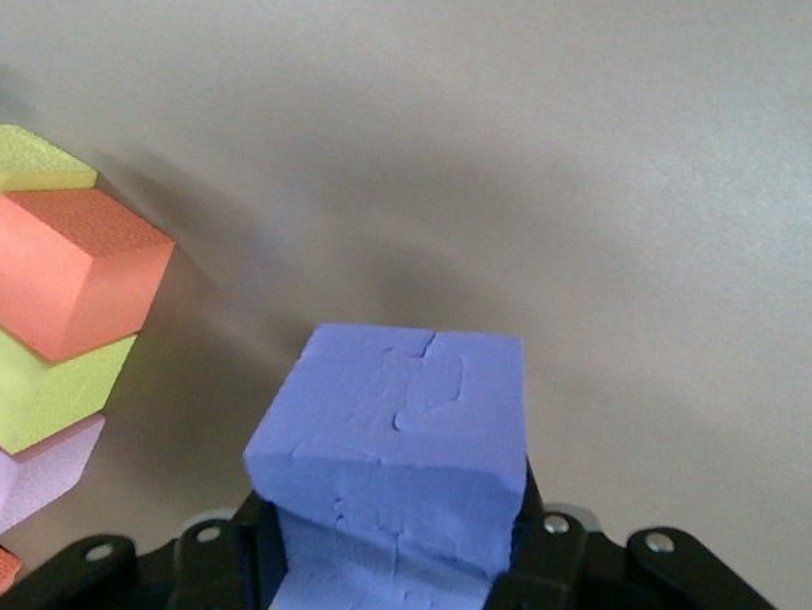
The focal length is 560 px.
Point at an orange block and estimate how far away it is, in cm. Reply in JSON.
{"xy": [68, 271], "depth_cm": 26.1}
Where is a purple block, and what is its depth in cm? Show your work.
Pixel: (393, 434)
Edge pixels: (268, 411), (524, 463)
Size in pixels = √((524 - 268)² + (463 - 411)²) = 261 px
Real size ≈ 6.3 cm
Depth = focal length · real size / size in pixels = 560 · 6.3 / 261 = 13.5 cm
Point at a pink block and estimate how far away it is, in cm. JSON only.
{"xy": [13, 484], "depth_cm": 29.8}
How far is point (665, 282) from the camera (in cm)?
25.5
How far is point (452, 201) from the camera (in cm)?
27.2
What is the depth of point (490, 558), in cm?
12.6
